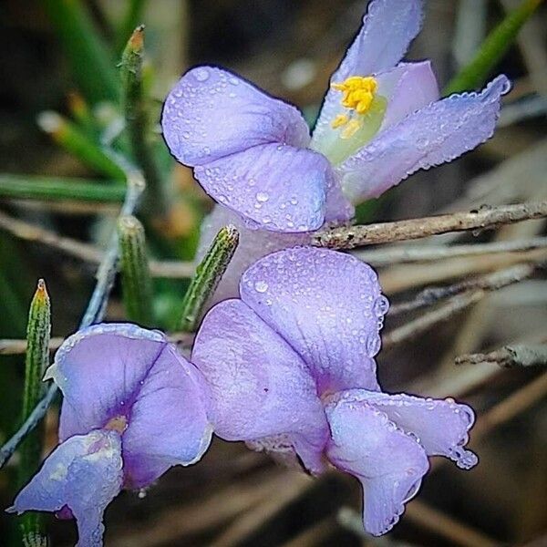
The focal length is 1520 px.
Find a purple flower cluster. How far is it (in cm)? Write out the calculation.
Location: (248, 397)
Endpoints: (62, 418), (467, 407)
Size in the image = √((467 - 62)² + (418 - 407)²) = 405 px
Real size ≈ 1.9 cm
Depth = focal length · real size / size in the image = 1520 · 1.9 / 405 = 7.1 cm
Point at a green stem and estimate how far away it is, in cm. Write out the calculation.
Location: (31, 401)
Endpoints: (27, 543), (40, 279)
Size in the image = √((40 - 27)² + (543 - 279)²) = 264 px
Real size ≈ 1.4 cm
Depth = focal length · real size / size in the image = 1520 · 1.4 / 264 = 8.1 cm
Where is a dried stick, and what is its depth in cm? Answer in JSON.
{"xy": [466, 284], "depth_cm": 8.9}
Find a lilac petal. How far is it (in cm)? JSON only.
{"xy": [257, 382], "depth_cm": 7.2}
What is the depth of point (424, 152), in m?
0.079
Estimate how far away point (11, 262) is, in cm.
9.7
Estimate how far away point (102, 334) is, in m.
0.072
